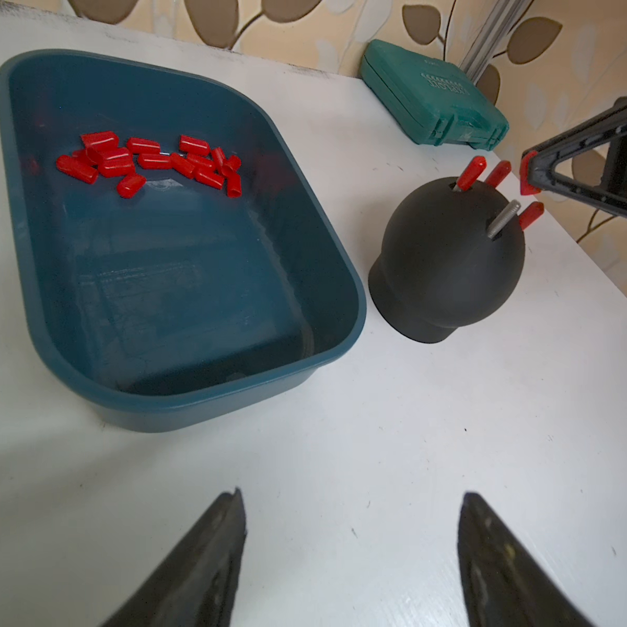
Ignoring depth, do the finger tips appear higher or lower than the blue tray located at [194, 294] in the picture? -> In the picture, the finger tips appear lower than the blue tray located at [194, 294].
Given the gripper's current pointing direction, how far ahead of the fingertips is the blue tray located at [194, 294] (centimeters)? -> Around 16.2 centimeters forward.
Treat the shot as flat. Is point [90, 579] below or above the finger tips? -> Point [90, 579] appears below the finger tips in the shot.
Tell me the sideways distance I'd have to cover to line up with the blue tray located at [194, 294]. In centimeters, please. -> 11.1 centimeters left, approximately.
